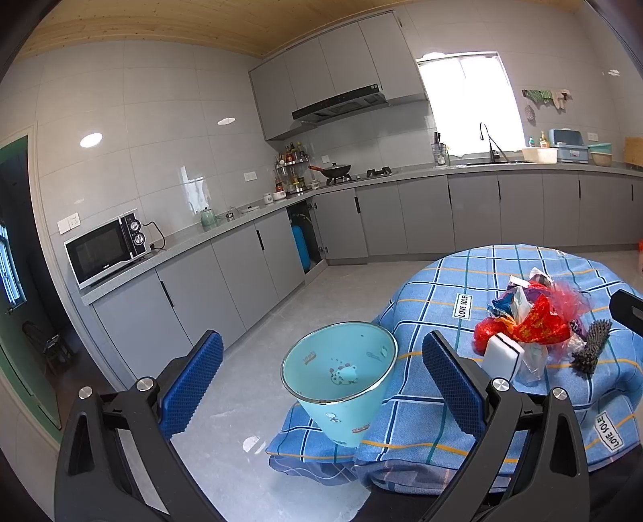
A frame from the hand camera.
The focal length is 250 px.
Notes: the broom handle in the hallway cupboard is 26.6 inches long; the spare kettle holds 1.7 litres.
Please report how much more distance separates the camera from pixel (282, 113) than from the light blue bin near (342, 378). Answer in meters.
=> Around 1.78 metres.
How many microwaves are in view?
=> Just one
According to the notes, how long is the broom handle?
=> 26.6 inches
How much distance separates the camera from pixel (434, 136) in meters?
=> Around 2.10 metres.
For this image, determine the depth of pixel (516, 173). Answer in meters.
=> Around 1.44 metres.
Pixel (336, 219) is how far from the camera in meters?
=> Around 2.36 metres.
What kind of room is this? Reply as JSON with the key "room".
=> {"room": "kitchen"}
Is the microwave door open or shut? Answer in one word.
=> Shut
